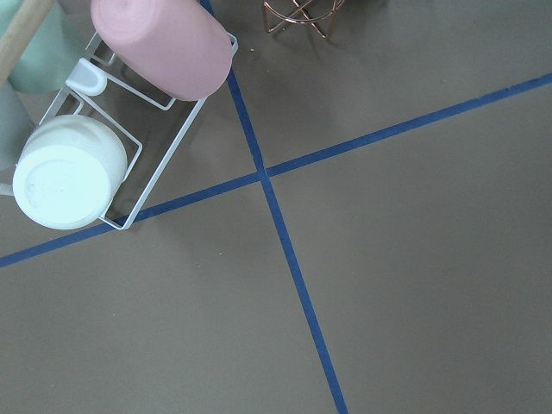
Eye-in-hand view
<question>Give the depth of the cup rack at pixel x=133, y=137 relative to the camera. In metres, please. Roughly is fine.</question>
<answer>About 0.41 metres</answer>
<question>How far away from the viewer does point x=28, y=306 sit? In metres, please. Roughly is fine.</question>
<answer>About 0.41 metres</answer>
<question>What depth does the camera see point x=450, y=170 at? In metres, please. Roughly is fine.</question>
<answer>About 0.41 metres</answer>
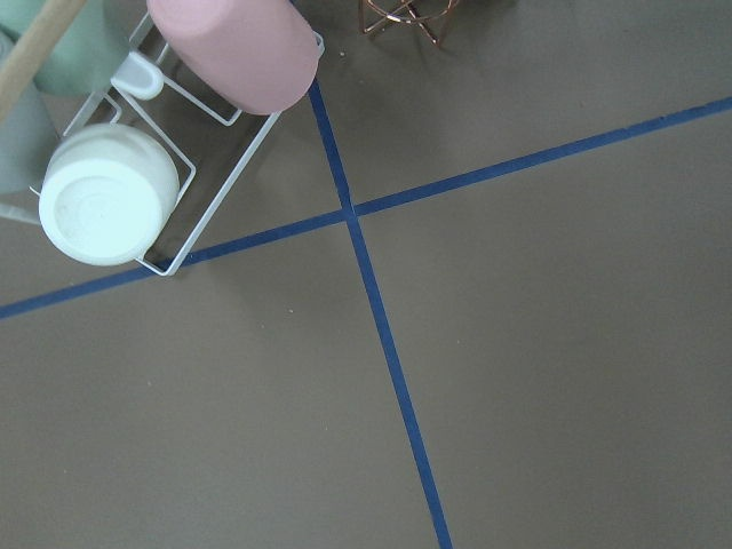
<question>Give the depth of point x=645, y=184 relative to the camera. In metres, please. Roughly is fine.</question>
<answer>About 0.43 metres</answer>
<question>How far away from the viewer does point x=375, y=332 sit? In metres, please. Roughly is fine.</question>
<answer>About 0.43 metres</answer>
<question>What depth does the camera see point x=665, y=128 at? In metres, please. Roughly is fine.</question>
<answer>About 0.43 metres</answer>
